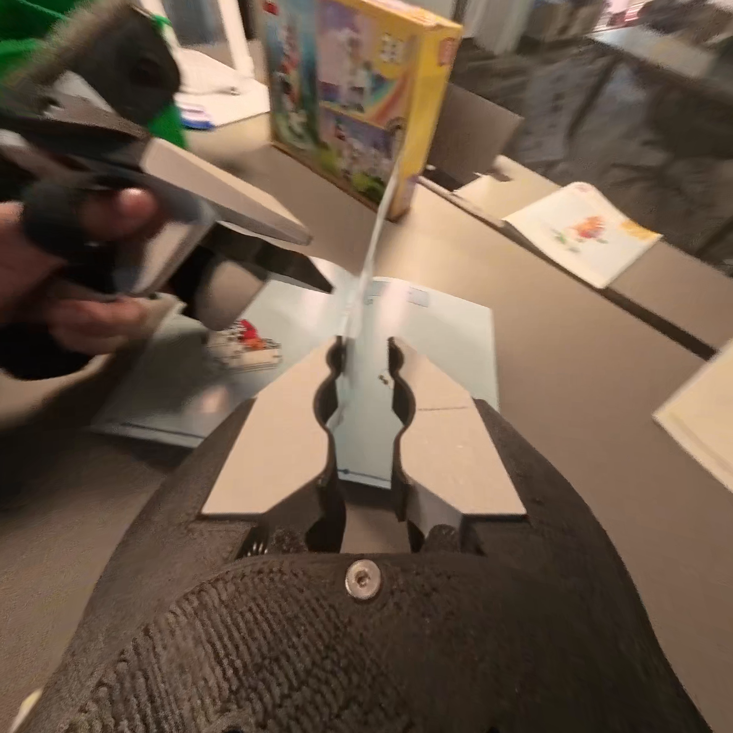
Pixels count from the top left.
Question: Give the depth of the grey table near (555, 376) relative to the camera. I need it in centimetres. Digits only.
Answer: 24.6

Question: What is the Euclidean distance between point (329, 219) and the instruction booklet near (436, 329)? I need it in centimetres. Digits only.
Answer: 16.5

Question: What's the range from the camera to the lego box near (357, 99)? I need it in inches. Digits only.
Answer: 10.6

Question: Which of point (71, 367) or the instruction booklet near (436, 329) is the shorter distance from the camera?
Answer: point (71, 367)

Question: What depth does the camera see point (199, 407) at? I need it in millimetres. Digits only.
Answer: 193

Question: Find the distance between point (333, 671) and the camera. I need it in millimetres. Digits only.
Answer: 41

